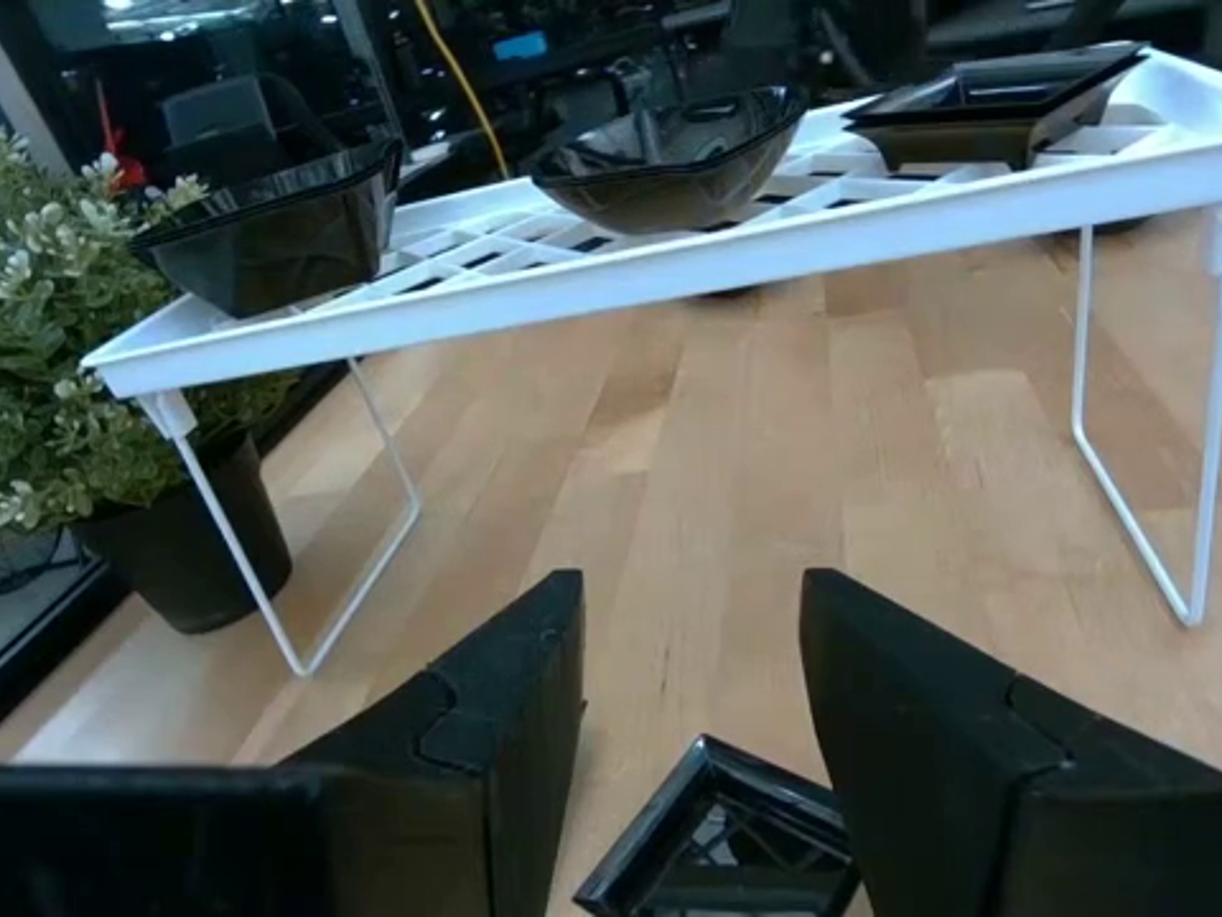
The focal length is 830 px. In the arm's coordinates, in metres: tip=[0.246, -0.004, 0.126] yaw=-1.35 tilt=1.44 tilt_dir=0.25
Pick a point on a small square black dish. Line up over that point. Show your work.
Small square black dish: at (278, 240)
Going straight down, the gripper lands: below the picture
Error right in the picture ≈ -0.118 m
Error up in the picture ≈ 0.188 m
Picture right, in the arm's axes = (cos(yaw), sin(yaw)) = (cos(-1.35), sin(-1.35)) = (0.219, -0.976)
Picture up, in the arm's axes = (-sin(yaw), cos(yaw)) = (0.976, 0.219)
Move = error right × picture right + error up × picture up = -0.118 × (0.219, -0.976) + 0.188 × (0.976, 0.219) = (0.158, 0.156) m
Target = tip + move = (0.246, -0.004) + (0.158, 0.156) = (0.404, 0.152) m
Length of the move = √(0.158² + 0.156²) = 0.222 m
Lined up to begin with (within 0.02 m)? 0.222 ≥ 0.02, so no
